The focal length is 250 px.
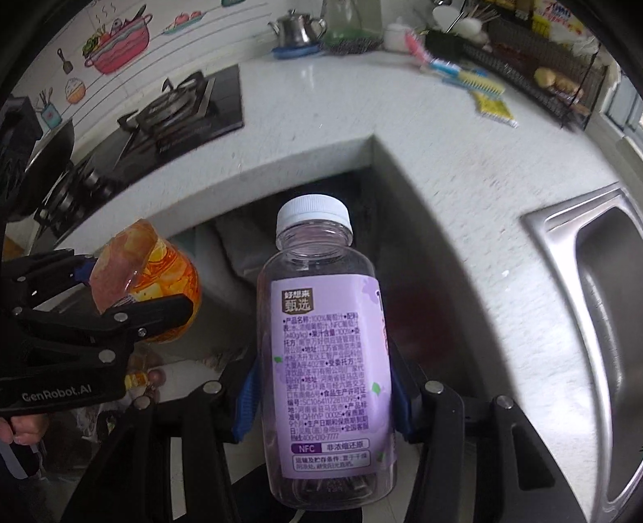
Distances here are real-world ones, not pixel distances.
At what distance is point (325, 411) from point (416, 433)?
0.03 m

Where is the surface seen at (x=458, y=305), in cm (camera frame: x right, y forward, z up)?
(11.2, 17.6, -3.5)

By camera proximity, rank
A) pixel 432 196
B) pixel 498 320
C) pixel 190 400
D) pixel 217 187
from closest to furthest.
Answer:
pixel 190 400 < pixel 498 320 < pixel 432 196 < pixel 217 187

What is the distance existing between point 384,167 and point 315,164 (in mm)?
72

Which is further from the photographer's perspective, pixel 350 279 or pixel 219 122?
pixel 219 122

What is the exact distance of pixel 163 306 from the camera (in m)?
0.10

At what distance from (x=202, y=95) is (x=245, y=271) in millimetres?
402

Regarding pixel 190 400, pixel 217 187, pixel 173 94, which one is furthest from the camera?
pixel 173 94

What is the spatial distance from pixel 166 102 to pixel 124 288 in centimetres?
41.1

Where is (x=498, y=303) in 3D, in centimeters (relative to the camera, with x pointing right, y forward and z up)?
(11.3, 12.5, -2.5)

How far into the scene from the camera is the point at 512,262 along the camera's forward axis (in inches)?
5.33

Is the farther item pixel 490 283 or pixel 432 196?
pixel 432 196

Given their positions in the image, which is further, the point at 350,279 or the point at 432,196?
the point at 432,196

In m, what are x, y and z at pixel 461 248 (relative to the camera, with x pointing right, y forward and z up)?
(0.098, 0.150, 0.010)

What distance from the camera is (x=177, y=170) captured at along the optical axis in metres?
0.24

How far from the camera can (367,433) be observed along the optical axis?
0.07m

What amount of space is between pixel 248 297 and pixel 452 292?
0.55 meters

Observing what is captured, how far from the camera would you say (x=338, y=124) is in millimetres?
233

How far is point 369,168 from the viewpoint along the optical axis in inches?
11.27

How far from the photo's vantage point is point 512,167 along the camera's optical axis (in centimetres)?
18.0

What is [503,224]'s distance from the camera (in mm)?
151

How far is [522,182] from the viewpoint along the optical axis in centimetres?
17.0

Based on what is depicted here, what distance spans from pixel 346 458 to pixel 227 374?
0.05m
